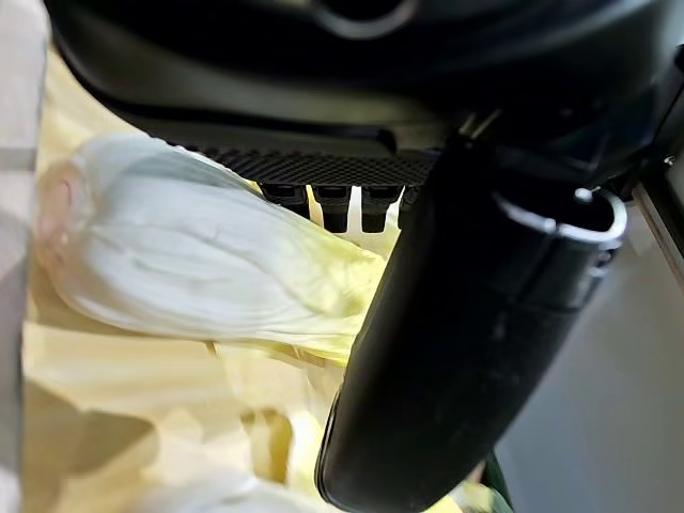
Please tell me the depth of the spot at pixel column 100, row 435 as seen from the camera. It's 0.099 m away.
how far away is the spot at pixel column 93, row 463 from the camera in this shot It's roughly 0.095 m from the lens.
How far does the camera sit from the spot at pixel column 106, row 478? It's 0.096 m away.
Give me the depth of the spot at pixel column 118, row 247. The camera is 0.106 m from the spot at pixel column 118, row 247.
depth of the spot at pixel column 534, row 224 Looks like 0.039 m.
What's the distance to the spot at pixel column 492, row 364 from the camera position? Depth: 0.047 m.
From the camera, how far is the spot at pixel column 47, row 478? 0.085 m.
